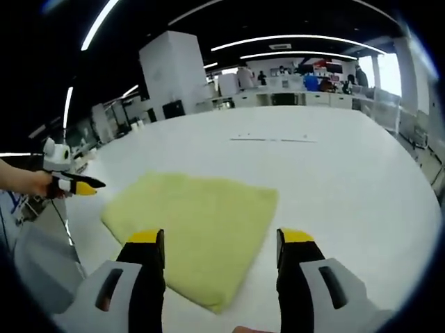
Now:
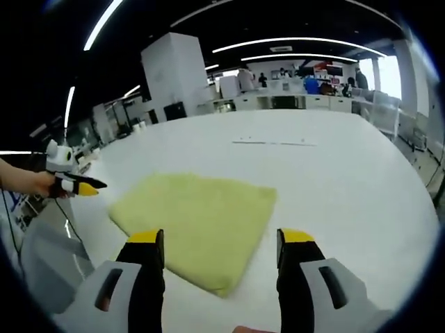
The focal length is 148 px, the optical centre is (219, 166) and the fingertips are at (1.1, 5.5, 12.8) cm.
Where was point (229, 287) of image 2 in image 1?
[224, 302]
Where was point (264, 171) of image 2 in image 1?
[264, 169]
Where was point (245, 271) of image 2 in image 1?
[245, 276]
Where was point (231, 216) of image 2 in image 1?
[228, 219]
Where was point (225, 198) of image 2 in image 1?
[222, 199]
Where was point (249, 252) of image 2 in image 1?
[250, 258]
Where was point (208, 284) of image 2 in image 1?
[204, 298]
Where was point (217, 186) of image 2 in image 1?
[215, 185]
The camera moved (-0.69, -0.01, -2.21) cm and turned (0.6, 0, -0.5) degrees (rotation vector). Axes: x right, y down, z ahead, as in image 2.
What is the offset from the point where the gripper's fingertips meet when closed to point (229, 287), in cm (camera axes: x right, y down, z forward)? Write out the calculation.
In image 1: (224, 302)
Lens distortion: too large to triangulate
Depth by eye ≈ 13.7 cm
Right of the camera ≈ 1.3 cm
Down from the camera ≈ 15.0 cm
From the fingertips = (right, down, depth) − fingertips = (1.3, 15.0, 13.7) − (1.1, 5.5, 12.8) = (0.2, 9.5, 0.9) cm
If I closed now, would that point be between the fingertips? no
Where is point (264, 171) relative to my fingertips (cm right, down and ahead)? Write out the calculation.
In image 1: (264, 169)
Lens distortion: small
Corrected for the turn = (264, 169) rotated by (-0.6, 0, 0.5) degrees = (264, 171)
Shift in x = 264 − 264 = 0 px, too small to triangulate
Depth by eye ≈ 35.2 cm
Right of the camera ≈ 11.1 cm
Down from the camera ≈ 1.0 cm
From the fingertips = (right, down, depth) − fingertips = (11.1, 1.0, 35.2) − (1.1, 5.5, 12.8) = (10.0, -4.5, 22.4) cm
If I closed now, would that point be between the fingertips? no
